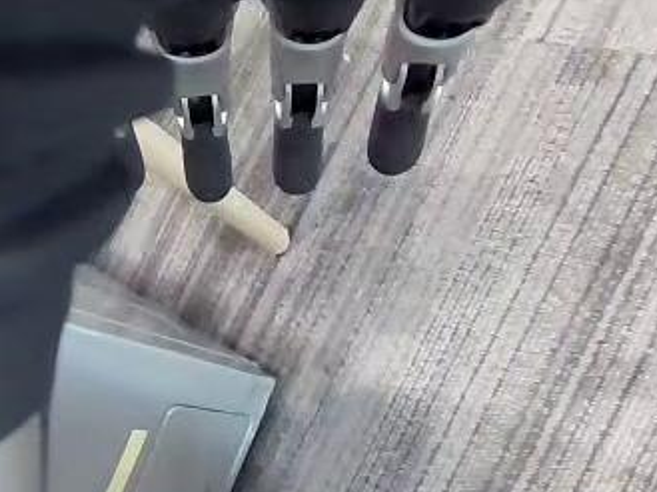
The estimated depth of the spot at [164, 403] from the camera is 317 mm.
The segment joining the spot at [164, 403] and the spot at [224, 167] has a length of 187 mm.
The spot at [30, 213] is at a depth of 52 mm.
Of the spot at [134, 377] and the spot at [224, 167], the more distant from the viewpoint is the spot at [134, 377].
